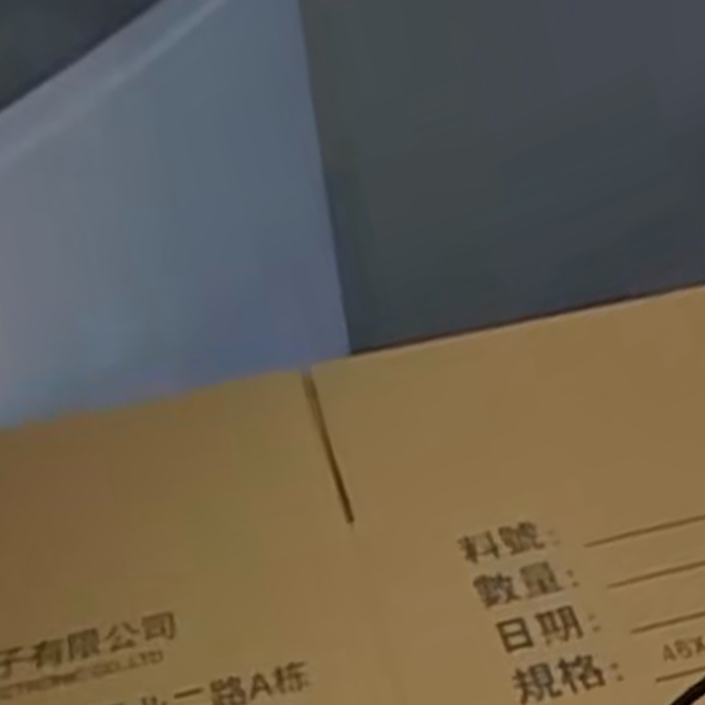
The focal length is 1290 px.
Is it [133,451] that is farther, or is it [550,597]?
[133,451]

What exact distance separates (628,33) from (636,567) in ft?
2.344

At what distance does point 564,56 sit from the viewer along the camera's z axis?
1186mm

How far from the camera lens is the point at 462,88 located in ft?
3.928

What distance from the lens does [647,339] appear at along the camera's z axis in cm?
73.6

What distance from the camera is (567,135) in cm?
123.8

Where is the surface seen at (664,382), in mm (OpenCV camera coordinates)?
(177, 17, 724)

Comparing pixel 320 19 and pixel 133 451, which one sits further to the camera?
pixel 320 19

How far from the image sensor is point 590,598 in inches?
23.11

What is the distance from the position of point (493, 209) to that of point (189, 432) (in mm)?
643

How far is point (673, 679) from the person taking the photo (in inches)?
21.41

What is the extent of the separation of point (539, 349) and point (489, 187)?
0.553m

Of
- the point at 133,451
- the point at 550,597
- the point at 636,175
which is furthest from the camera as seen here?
the point at 636,175

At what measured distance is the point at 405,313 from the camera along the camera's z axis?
4.281 feet

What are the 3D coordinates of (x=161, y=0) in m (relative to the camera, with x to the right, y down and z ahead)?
(-0.108, -0.202, 0.791)

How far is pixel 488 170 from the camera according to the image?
4.099 ft

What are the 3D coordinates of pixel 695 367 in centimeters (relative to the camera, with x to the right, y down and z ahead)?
(19.6, 0.8, 72.6)

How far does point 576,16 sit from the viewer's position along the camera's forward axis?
116.1cm

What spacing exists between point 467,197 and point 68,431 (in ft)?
2.111

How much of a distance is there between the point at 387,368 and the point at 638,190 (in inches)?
25.70

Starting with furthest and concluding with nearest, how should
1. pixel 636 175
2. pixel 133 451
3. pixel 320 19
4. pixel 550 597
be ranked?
1. pixel 636 175
2. pixel 320 19
3. pixel 133 451
4. pixel 550 597

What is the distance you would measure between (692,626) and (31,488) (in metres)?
0.346
